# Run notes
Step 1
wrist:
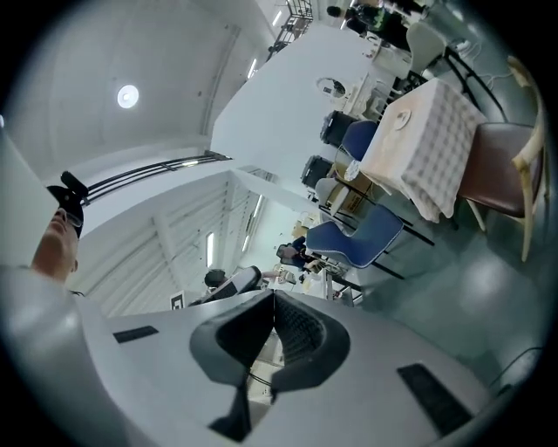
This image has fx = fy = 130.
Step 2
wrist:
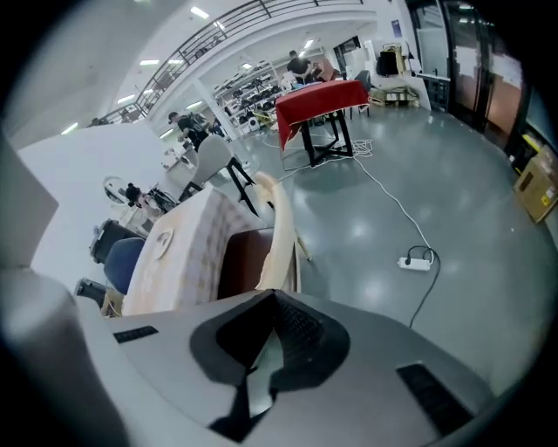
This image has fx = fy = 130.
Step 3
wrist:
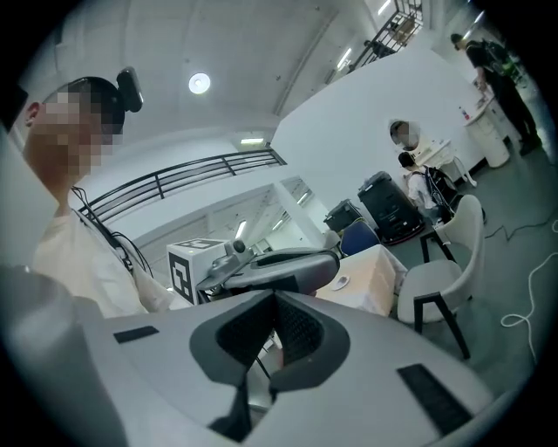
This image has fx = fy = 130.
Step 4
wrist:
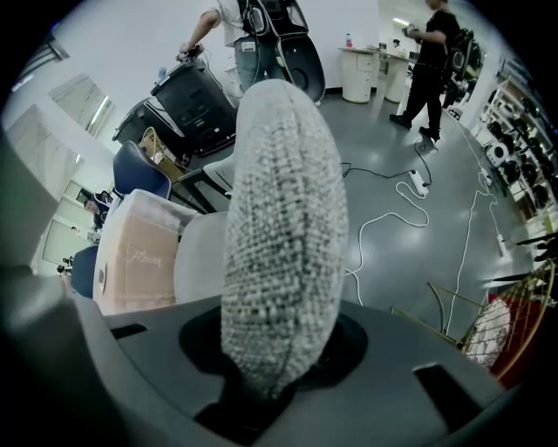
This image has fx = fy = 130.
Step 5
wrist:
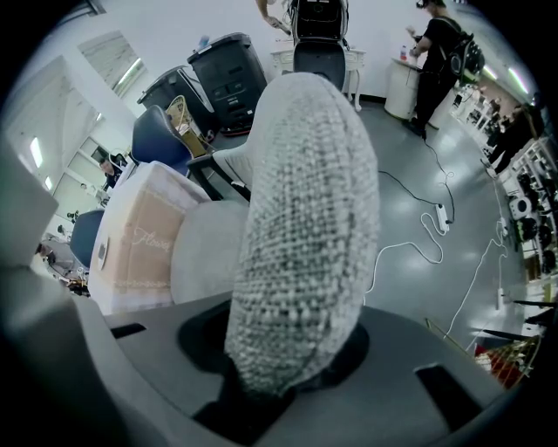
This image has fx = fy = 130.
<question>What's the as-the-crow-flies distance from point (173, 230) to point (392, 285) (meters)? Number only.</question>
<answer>1.17</answer>
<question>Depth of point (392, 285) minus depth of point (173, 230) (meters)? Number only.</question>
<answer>0.12</answer>
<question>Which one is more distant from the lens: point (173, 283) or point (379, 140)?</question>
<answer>point (379, 140)</answer>
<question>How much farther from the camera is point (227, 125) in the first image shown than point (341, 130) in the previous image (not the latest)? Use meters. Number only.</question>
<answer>1.59</answer>
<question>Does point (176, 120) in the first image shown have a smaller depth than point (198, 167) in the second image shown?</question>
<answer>No</answer>
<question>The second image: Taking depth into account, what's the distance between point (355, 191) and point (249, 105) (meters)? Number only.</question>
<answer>4.35</answer>
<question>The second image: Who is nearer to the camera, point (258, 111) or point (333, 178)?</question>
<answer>point (333, 178)</answer>
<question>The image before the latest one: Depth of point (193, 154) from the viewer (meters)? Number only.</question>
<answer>1.58</answer>
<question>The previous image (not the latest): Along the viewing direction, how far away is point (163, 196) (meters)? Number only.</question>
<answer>0.70</answer>
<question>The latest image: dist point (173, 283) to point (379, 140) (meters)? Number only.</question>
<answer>1.83</answer>
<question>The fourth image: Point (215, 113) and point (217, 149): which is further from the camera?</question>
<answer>point (217, 149)</answer>
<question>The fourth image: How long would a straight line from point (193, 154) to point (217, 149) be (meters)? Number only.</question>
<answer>0.51</answer>
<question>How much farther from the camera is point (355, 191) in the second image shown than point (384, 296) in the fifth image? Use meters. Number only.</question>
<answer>0.40</answer>
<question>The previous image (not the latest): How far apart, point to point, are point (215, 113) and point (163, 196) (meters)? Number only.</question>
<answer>1.07</answer>
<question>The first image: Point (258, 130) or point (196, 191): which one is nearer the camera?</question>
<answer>point (196, 191)</answer>
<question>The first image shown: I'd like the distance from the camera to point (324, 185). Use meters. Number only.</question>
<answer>1.93</answer>
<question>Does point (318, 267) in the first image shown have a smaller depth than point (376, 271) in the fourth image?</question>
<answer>No</answer>
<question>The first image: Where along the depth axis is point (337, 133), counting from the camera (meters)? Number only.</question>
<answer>1.71</answer>
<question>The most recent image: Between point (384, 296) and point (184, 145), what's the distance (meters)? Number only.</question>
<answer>1.46</answer>
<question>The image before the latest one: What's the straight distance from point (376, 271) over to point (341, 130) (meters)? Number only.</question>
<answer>1.31</answer>
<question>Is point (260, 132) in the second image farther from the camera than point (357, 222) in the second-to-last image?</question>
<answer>Yes</answer>
